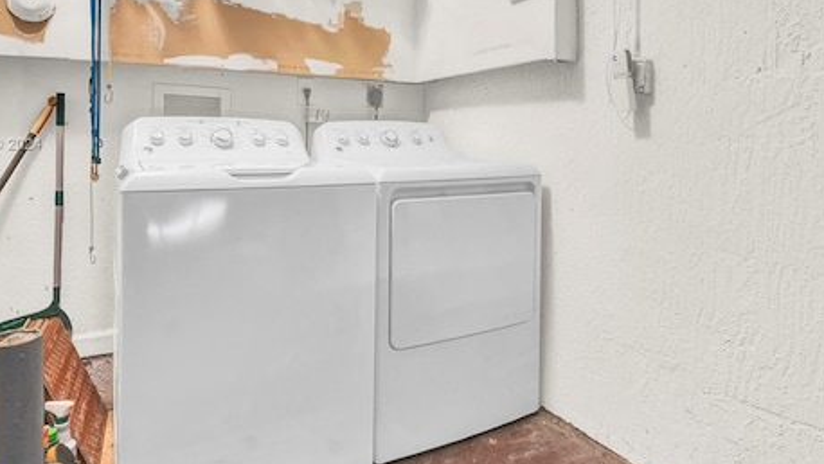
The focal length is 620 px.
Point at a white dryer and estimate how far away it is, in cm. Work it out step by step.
Location: (445, 283)
Opposite edges: (423, 124), (470, 434)
Size in the image = sqrt((470 - 423)^2 + (434 - 124)^2) = 314 px
True size ≈ 106.1 cm
Distance = focal length * true size / size in the image = 620 * 106.1 / 314 = 209.5 cm
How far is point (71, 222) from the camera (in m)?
2.442
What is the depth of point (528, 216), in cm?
224.8
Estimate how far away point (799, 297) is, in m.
1.605
